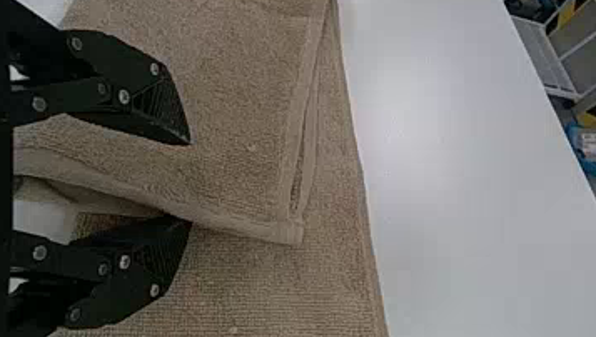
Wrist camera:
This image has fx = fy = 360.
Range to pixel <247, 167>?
It's roughly 0.231 meters from the lens.
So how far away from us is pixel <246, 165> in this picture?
Roughly 0.232 meters from the viewpoint.
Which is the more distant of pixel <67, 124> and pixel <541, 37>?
My answer is pixel <541, 37>.
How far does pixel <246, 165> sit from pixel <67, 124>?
Roughly 0.101 meters.
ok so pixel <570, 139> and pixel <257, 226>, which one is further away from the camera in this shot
Pixel <570, 139>, by depth.
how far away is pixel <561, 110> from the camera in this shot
I'd estimate 1.874 meters.
